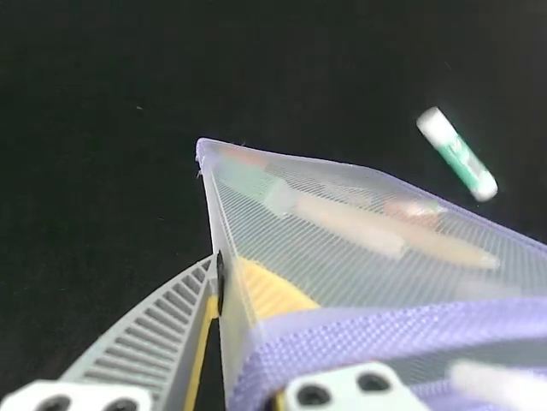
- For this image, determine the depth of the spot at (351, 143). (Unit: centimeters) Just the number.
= 35.7
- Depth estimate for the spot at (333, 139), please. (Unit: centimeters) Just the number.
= 35.3
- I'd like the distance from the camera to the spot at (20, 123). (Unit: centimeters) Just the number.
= 29.1
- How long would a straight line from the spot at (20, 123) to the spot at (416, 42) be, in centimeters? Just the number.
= 36.4
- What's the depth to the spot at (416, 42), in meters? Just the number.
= 0.391
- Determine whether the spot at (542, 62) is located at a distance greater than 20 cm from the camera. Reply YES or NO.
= YES.
